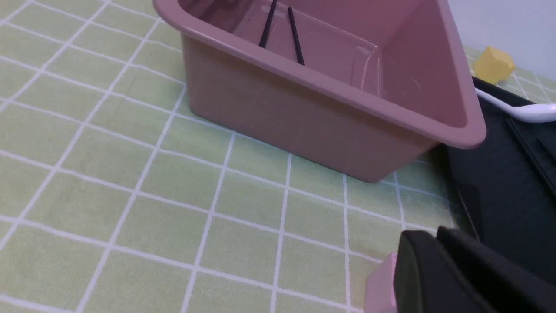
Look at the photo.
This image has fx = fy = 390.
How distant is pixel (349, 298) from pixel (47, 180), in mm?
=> 190 mm
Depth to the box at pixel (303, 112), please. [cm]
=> 26.1 cm
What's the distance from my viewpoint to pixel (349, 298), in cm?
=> 24.0 cm
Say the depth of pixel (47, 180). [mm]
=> 225 mm
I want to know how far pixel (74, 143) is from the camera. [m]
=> 0.247 m
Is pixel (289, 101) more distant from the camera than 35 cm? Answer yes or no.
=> No
